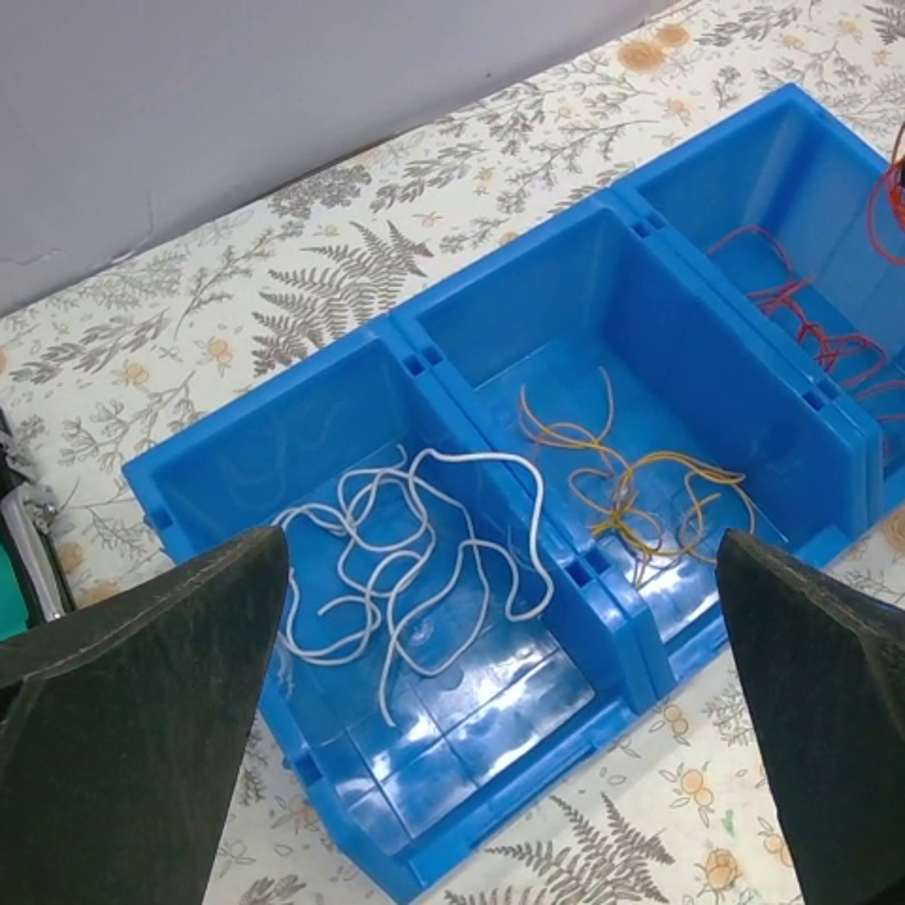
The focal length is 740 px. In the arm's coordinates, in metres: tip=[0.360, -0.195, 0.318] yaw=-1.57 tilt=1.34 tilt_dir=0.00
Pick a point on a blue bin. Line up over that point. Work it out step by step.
Blue bin: pixel (408, 796)
Where the gripper would land: (492, 726)
Error right in the image ≈ -0.045 m
Error up in the image ≈ -0.036 m
Image right, in the arm's axes = (cos(yaw), sin(yaw)) = (cos(-1.57), sin(-1.57)) = (0.001, -1.000)
Image up, in the arm's axes = (-sin(yaw), cos(yaw)) = (1.000, 0.001)
Move = error right × image right + error up × image up = -0.045 × (0.001, -1.000) + (-0.036) × (1.000, 0.001) = (-0.036, 0.045) m
Target = tip + move = (0.360, -0.195) + (-0.036, 0.045) = (0.324, -0.150) m
Distance to move = √((-0.036)² + 0.045²) = 0.058 m
Lined up to begin with (within 0.02 m)? 0.058 ≥ 0.02, so no
